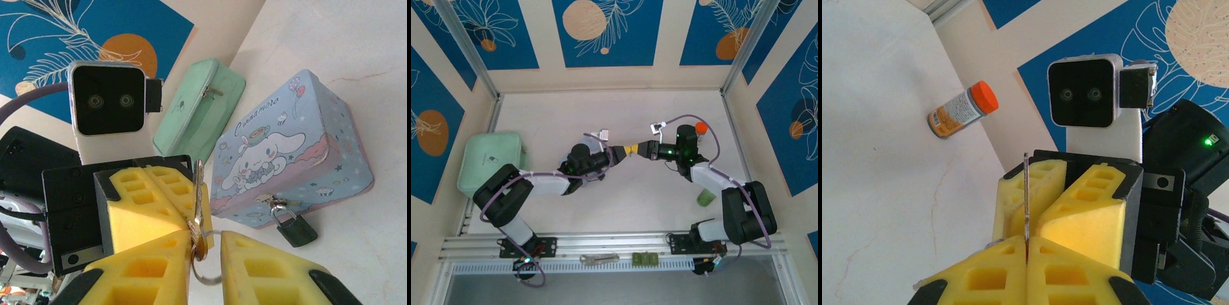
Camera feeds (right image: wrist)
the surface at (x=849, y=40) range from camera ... 35 centimetres
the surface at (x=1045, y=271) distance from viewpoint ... 7 centimetres
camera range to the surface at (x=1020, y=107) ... 66 centimetres
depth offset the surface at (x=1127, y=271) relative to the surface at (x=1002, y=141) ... -56 centimetres
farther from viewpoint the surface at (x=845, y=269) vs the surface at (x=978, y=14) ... the surface at (x=978, y=14)
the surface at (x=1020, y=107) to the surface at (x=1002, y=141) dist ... 10 centimetres
